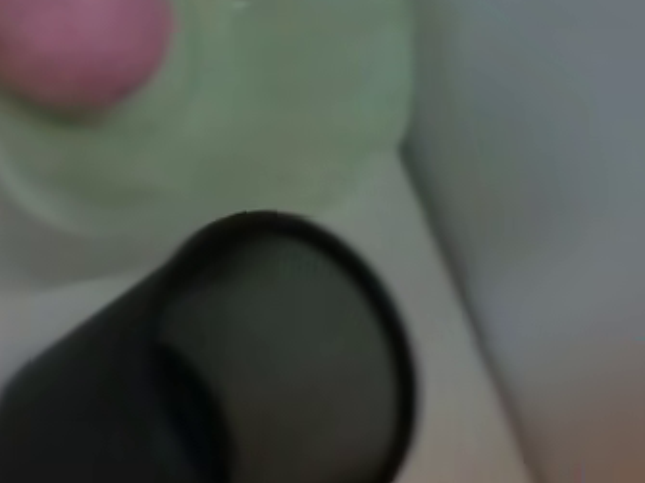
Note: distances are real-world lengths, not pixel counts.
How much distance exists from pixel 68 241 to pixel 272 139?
8.5 centimetres

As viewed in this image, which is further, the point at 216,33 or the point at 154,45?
the point at 216,33

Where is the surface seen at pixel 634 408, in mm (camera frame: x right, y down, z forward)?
(120, 64, 444)

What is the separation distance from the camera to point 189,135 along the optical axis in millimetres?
428

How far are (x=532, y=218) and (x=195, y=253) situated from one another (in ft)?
0.686

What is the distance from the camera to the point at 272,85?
1.455 feet

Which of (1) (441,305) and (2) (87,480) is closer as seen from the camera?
(2) (87,480)

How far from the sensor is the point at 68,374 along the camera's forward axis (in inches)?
12.70

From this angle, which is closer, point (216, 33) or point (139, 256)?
point (139, 256)

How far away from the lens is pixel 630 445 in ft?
1.470

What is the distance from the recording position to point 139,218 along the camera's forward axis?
0.381m

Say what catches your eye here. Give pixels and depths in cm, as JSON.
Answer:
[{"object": "fruit plate", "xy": [305, 91], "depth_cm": 43.8}]

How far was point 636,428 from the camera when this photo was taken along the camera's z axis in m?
0.444

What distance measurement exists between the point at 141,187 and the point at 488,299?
16.2 cm

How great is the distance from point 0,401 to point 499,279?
0.211 meters

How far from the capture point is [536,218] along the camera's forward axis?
1.520ft

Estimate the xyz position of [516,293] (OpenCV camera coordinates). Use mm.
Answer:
(80, 22, 478)

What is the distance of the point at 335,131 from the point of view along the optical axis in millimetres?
426
